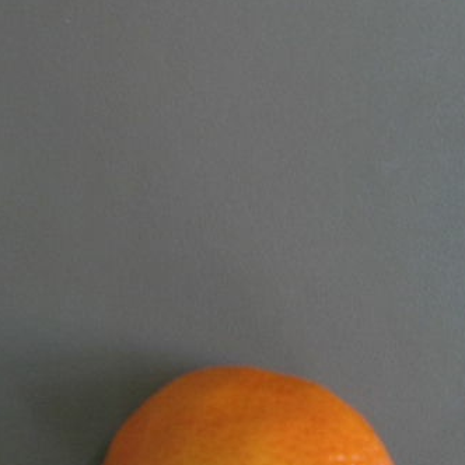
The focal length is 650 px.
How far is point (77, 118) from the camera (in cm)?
17.7
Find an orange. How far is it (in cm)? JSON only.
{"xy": [248, 433], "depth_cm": 13.4}
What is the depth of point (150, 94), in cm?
17.7
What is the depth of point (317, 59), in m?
0.176
